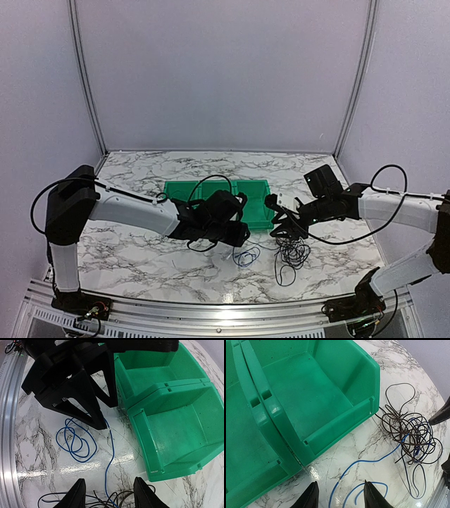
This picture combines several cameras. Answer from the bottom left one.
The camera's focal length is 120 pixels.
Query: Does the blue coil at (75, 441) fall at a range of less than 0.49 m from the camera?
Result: Yes
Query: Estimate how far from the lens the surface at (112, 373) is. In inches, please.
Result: 5.5 in
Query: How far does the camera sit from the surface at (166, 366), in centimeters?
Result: 27.2 cm
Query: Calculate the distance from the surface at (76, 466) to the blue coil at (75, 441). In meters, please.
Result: 0.043 m
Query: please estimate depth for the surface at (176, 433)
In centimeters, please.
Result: 21.2 cm
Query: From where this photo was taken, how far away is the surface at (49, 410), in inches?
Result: 8.8 in
